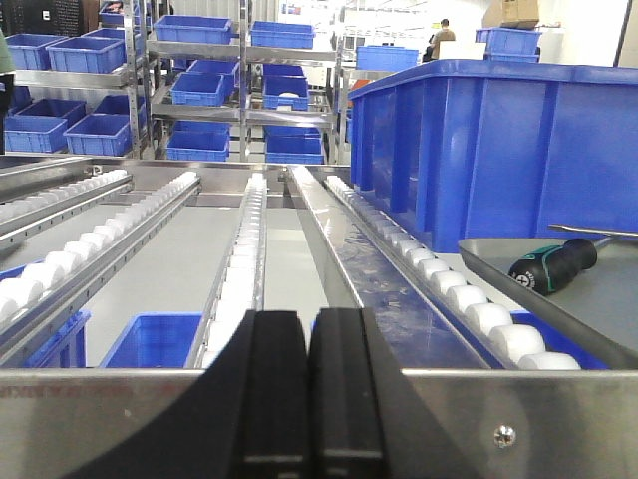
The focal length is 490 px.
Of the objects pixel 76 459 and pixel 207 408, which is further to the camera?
pixel 76 459

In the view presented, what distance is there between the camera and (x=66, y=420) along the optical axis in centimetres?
14.8

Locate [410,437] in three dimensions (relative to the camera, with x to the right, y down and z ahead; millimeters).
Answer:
(15, 32, 71)

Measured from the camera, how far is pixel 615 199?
1.479 ft

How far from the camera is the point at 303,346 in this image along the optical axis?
0.332 ft

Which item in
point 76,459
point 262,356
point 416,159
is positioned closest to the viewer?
point 262,356

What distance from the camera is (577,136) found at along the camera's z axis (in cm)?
43.3

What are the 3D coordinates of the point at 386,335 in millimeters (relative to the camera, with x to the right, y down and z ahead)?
(37, 56, 234)

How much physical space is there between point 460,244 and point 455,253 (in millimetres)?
32

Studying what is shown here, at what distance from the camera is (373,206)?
73.3 cm

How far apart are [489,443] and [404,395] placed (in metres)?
0.10

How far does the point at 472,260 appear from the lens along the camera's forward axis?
1.276 ft

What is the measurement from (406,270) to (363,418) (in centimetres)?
38.8

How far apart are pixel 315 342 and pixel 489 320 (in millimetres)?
244

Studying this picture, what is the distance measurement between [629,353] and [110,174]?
98.4cm

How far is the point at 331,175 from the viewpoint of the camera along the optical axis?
1165mm

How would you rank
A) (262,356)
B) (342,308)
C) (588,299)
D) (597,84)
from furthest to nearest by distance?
(597,84) > (588,299) > (342,308) > (262,356)

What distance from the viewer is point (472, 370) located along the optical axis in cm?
16.5

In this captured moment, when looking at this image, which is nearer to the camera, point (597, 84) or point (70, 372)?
point (70, 372)

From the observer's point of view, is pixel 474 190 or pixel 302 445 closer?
pixel 302 445

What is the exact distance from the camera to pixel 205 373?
0.289ft

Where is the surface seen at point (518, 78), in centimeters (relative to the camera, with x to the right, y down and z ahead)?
(17.5, -11.6, 41.1)

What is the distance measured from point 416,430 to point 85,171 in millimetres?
1117
